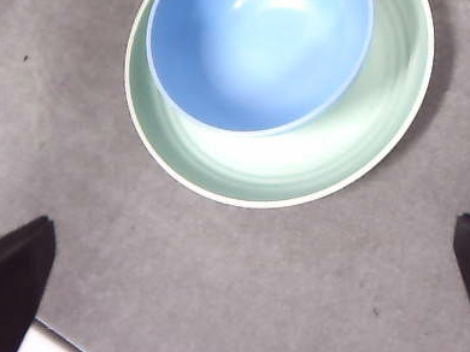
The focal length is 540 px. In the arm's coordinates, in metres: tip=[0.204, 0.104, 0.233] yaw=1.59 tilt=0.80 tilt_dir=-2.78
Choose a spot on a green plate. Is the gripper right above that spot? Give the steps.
Green plate: at (253, 170)
Where the gripper would land: (373, 284)
Error right in the picture ≈ -0.069 m
Error up in the picture ≈ 0.068 m
Picture right, in the arm's axes = (cos(yaw), sin(yaw)) = (cos(1.59), sin(1.59)) = (-0.019, 1.000)
Picture up, in the arm's axes = (-sin(yaw), cos(yaw)) = (-1.000, -0.019)
Move = error right × picture right + error up × picture up = -0.069 × (-0.019, 1.000) + 0.068 × (-1.000, -0.019) = (-0.067, -0.070) m
Target = tip + move = (0.204, 0.104) + (-0.067, -0.070) = (0.137, 0.034) m
Distance to move = √((-0.067)² + (-0.070)²) = 0.097 m
Lined up (within 0.02 m)? 0.097 ≥ 0.02, so no
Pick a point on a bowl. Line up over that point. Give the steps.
Bowl: at (262, 18)
Where the gripper would land: (373, 284)
Error right in the picture ≈ -0.064 m
Error up in the picture ≈ 0.176 m
Picture right, in the arm's axes = (cos(yaw), sin(yaw)) = (cos(1.59), sin(1.59)) = (-0.019, 1.000)
Picture up, in the arm's axes = (-sin(yaw), cos(yaw)) = (-1.000, -0.019)
Move = error right × picture right + error up × picture up = -0.064 × (-0.019, 1.000) + 0.176 × (-1.000, -0.019) = (-0.175, -0.067) m
Target = tip + move = (0.204, 0.104) + (-0.175, -0.067) = (0.029, 0.037) m
Distance to move = √((-0.175)² + (-0.067)²) = 0.187 m
Already lined up (within 0.02 m)? 0.187 ≥ 0.02, so no
